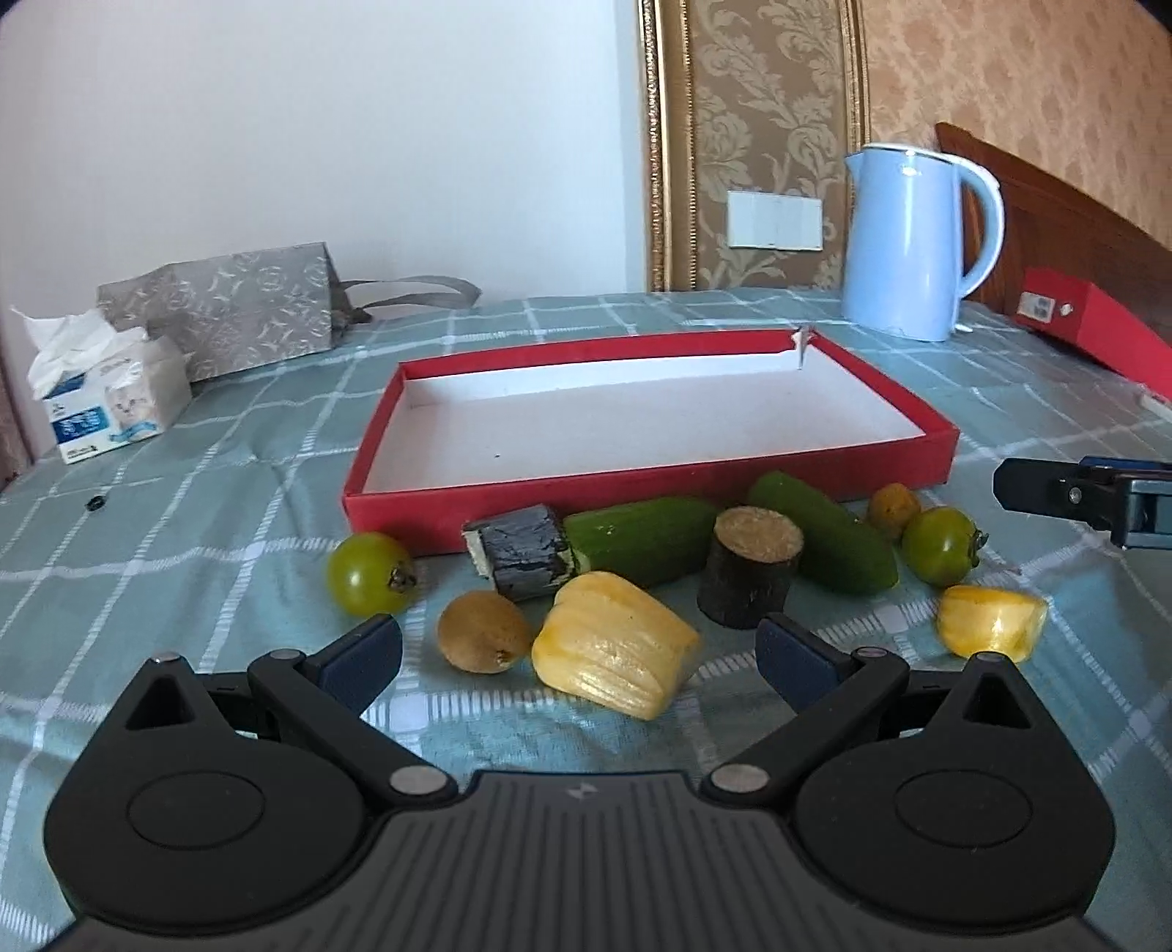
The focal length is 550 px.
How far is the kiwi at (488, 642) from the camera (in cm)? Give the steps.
Physical span ≈ 2.9 cm
Edges: (455, 599), (508, 669)
Apparent span = √((508 − 455)² + (669 − 599)²) = 88 px
Depth = focal length × physical span / apparent span = 550 × 2.9 / 88 = 18.1 cm
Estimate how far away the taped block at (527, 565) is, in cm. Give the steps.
Physical span ≈ 3.4 cm
Edges: (505, 513), (541, 598)
Apparent span = √((541 − 505)² + (598 − 513)²) = 92 px
Depth = focal length × physical span / apparent span = 550 × 3.4 / 92 = 20.3 cm
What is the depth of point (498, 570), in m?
0.19
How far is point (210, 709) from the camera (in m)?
0.07
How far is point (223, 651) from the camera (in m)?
0.18
